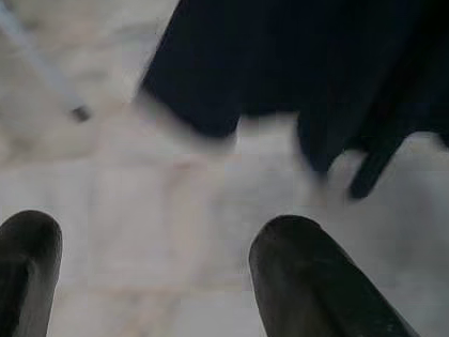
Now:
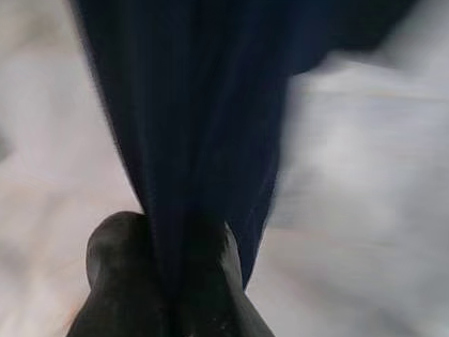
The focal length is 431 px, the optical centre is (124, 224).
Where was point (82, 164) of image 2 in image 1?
[75, 261]
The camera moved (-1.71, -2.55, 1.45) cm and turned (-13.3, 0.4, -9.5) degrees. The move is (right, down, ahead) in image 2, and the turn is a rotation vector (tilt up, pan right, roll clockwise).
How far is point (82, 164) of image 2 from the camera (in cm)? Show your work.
Same point in image 1: (75, 261)
Lens distortion: small
Without the rotation = (75, 261) rotated by (13.3, -0.4, 9.5) degrees = (74, 152)
Parallax in y = 152 - 164 = -12 px
Pixels from centre = 152 - 224 = -72 px
Depth = (focal length × move down - pixels from centre × move ahead) / parallax = (431 × (-2.55) - (-72) × 1.45) / (-12) = (-1099.05 - (-104.4)) / (-12) = -994.65 / (-12) = 82.9 cm
